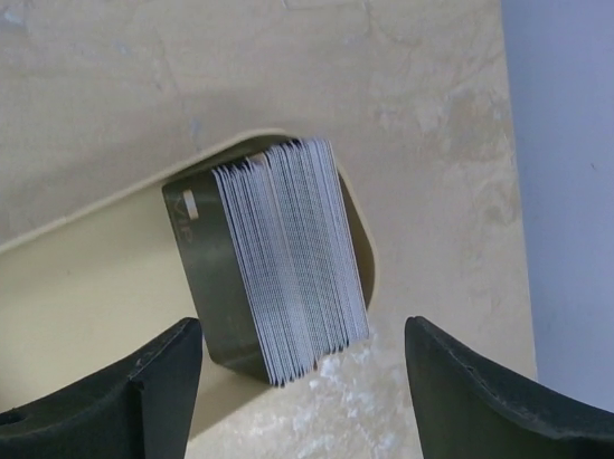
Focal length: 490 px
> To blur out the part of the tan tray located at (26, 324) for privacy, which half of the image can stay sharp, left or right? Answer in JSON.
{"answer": "right"}
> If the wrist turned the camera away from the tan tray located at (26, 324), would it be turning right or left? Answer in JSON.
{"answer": "right"}
